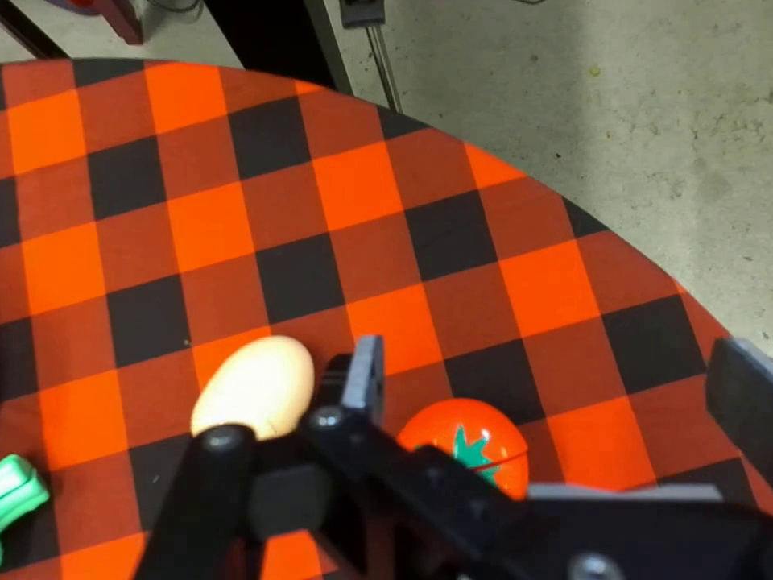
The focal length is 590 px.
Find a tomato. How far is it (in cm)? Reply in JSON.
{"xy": [461, 425], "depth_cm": 25.0}
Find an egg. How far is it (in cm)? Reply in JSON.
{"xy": [258, 391], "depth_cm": 26.4}
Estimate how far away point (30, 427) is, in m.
0.31
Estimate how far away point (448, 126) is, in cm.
114.5
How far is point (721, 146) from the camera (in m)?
1.10
